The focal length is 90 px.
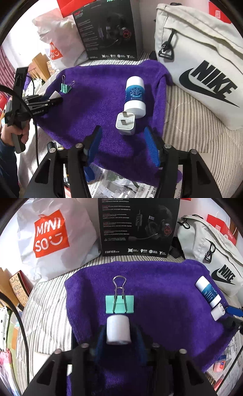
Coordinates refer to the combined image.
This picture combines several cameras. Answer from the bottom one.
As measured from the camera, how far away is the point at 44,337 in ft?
0.391

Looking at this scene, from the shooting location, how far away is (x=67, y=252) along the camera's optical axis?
0.490ft

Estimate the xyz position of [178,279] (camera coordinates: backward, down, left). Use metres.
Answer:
(-0.185, -0.057, -0.139)

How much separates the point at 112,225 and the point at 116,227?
0.041 feet

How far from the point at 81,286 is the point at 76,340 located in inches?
3.23

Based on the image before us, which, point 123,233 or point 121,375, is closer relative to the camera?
point 121,375

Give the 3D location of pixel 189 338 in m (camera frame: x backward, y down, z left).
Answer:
(-0.114, 0.056, -0.112)

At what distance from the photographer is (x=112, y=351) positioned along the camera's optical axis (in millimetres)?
111

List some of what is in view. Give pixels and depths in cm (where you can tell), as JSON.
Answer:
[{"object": "purple towel", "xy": [159, 304], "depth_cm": 14.9}, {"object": "white Miniso bag", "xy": [51, 239]}, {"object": "black headset box", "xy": [138, 227], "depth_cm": 17.4}, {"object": "teal binder clip", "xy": [119, 304], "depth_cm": 13.5}, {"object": "small white cylinder", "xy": [118, 329], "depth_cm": 10.0}]

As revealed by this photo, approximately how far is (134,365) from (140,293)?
11.6cm

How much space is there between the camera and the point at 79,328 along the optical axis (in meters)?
0.100

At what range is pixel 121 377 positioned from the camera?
0.090 meters

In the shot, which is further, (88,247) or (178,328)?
(88,247)

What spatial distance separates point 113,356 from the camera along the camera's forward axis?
10.6cm

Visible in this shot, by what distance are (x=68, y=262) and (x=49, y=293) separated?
8.7 centimetres

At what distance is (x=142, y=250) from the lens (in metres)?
0.237

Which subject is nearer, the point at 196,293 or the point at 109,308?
the point at 109,308

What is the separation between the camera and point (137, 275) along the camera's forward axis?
17.4cm
